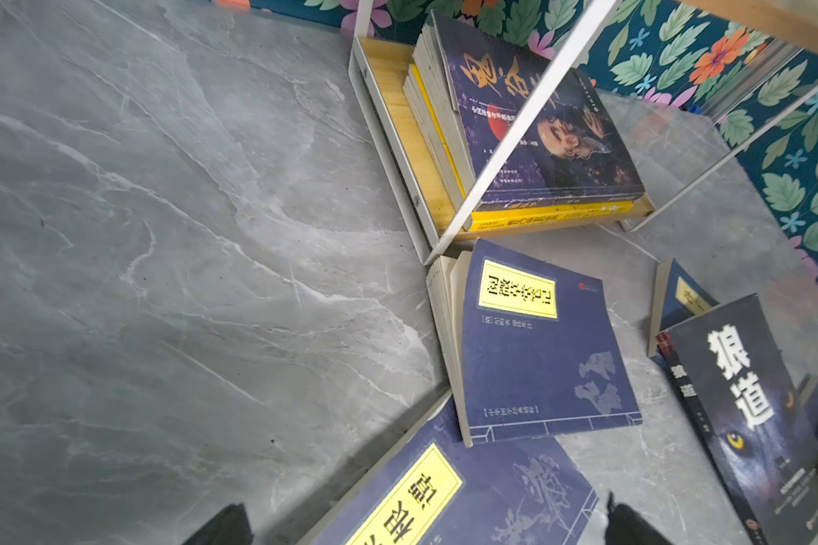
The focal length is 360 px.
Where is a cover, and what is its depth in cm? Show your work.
Location: (543, 367)
Endpoints: (535, 259), (555, 434)
Span in pixels = √((555 − 535)² + (434 − 259)²) = 176 px
Physical span ≈ 12.8 cm
Depth = focal length × physical span / span in pixels = 360 × 12.8 / 176 = 26.2 cm
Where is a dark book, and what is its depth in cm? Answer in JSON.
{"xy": [728, 370], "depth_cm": 36.2}
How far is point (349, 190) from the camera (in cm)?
30.2
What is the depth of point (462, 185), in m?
0.278
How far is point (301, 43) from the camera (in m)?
0.347
